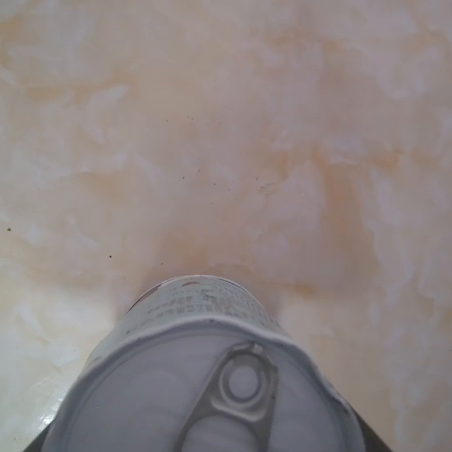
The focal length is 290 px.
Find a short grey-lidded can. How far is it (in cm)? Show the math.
Pixel: (140, 405)
Edge pixels: (66, 397), (341, 397)
Size in the image = 341 - 66 = 275 px
True size ≈ 6.3 cm
Distance = focal length * true size / size in the image = 290 * 6.3 / 275 = 6.6 cm
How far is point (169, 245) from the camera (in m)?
0.13
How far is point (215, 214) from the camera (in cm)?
13.5
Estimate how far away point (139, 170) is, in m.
0.13
